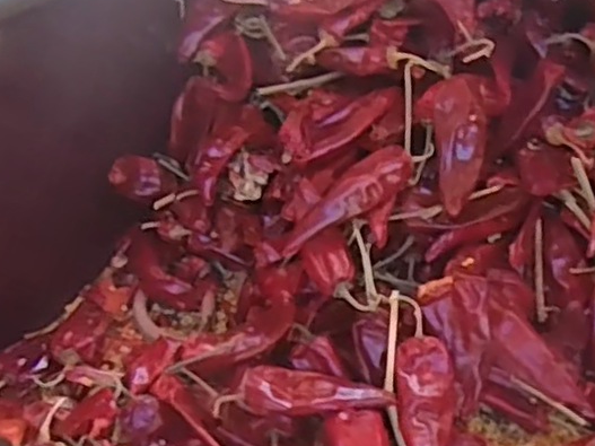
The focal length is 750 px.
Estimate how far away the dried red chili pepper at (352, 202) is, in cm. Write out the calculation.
Edges: (281, 250), (412, 168)
Physical span ≈ 9.5 cm
Span in the image = sqrt((412 - 281)^2 + (250 - 168)^2) = 155 px
Depth = focal length * physical span / span in the image = 750 * 9.5 / 155 = 46.0 cm
